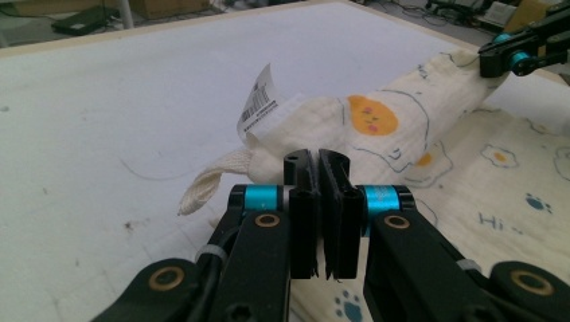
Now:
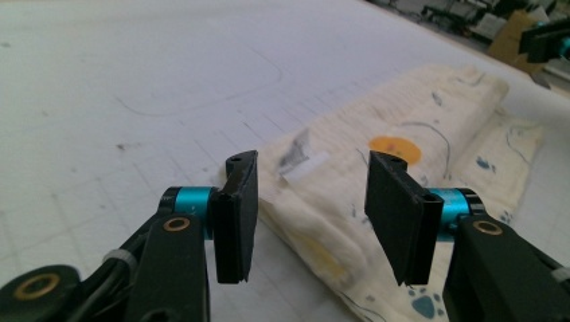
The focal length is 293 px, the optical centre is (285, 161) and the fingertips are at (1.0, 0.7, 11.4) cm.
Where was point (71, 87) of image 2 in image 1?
[73, 154]
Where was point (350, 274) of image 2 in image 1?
out of view
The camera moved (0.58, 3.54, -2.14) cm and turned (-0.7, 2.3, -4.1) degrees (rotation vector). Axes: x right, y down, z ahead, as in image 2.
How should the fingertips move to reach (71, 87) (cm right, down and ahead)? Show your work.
In image 1: (73, 154)
Lens distortion: small
With the camera's turn undone = (73, 154) rotated by (0.7, -2.3, 4.1) degrees = (56, 134)
Disparity in y = 134 − 87 = 47 px
Pixels from centre = 134 − 161 = -27 px
Depth = (focal length × move down − pixels from centre × move ahead) ÷ disparity = (293 × 3.54 − (-27) × (-2.14)) ÷ 47 = (1037.22 − 57.78) ÷ 47 = 979.44 ÷ 47 = 20.8 cm
Right of the camera = (x − centre x) × depth ÷ focal length = (71 − 285) × 20.8 ÷ 293 = -15.2 cm
Down from the camera = (y − centre y) × depth ÷ focal length = (87 − 161) × 20.8 ÷ 293 = -5.3 cm
From the fingertips = (right, down, depth) − fingertips = (-15.2, -5.3, 20.8) − (1.0, 0.7, 11.4) = (-16.2, -6.0, 9.4) cm
Between the fingers? no
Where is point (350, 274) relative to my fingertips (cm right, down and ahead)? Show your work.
In image 1: out of view, so can't triangulate
Depth by eye ≈ 13.5 cm
Right of the camera = (x − centre x) × depth ÷ focal length = (350 − 285) × 13.5 ÷ 293 = 3.0 cm
Down from the camera = (y − centre y) × depth ÷ focal length = (274 − 161) × 13.5 ÷ 293 = 5.2 cm
From the fingertips = (right, down, depth) − fingertips = (3.0, 5.2, 13.5) − (1.0, 0.7, 11.4) = (2.0, 4.5, 2.1) cm
Between the fingers? no
